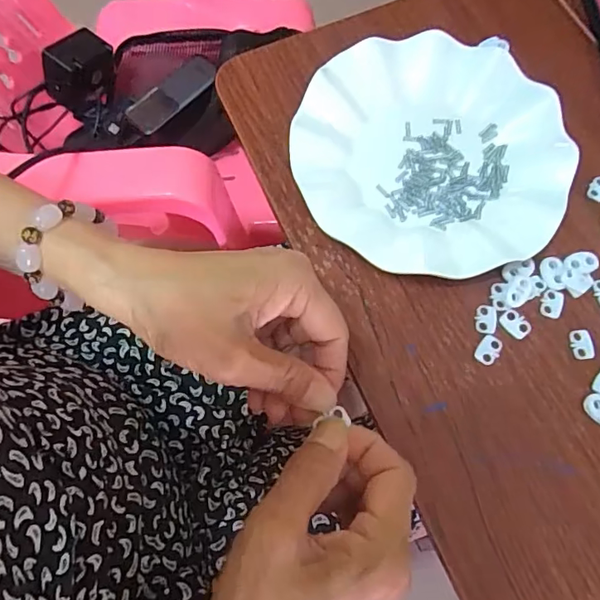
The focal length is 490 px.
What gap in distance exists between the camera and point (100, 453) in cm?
31.3

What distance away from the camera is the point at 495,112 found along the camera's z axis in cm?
36.0

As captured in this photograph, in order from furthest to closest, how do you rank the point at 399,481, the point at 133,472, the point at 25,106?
the point at 25,106
the point at 133,472
the point at 399,481

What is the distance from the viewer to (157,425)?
0.398 meters

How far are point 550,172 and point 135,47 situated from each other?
0.576m

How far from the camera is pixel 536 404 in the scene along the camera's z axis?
1.003 feet

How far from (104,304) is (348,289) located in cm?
16.0

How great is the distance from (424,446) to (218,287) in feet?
0.538

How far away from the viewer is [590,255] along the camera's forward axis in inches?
12.84

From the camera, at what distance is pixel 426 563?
71.6 centimetres

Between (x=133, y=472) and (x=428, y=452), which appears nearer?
(x=428, y=452)

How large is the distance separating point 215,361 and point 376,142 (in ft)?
0.728

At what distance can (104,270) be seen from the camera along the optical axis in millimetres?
221

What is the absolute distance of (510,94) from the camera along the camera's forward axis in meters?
0.362

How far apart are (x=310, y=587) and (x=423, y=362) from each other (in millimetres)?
159

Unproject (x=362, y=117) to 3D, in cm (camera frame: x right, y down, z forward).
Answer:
(4.6, -13.4, 36.2)

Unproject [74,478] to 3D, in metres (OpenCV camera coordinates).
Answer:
(-0.127, 0.101, 0.278)

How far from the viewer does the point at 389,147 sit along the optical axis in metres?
0.355

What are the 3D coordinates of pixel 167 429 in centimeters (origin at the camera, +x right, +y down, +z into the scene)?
(-10.7, 10.5, 40.0)

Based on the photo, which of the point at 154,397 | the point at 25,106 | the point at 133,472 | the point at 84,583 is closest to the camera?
the point at 84,583

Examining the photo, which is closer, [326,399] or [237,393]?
[326,399]

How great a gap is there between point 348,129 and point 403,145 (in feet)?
0.135

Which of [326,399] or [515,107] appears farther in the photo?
[515,107]
